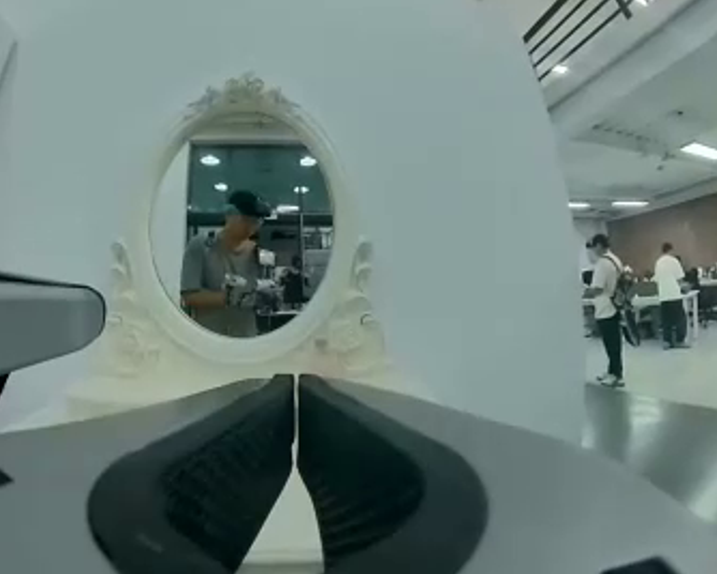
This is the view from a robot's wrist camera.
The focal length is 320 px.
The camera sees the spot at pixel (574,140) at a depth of 308.3 centimetres.
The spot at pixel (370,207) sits 79.6 centimetres from the camera.
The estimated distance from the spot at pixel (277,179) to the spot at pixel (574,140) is 368.2 centimetres.
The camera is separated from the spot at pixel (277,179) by 76.7 centimetres.
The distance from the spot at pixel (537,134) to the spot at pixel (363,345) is 91.4 centimetres.
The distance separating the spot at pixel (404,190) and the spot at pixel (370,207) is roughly 11.1 centimetres.
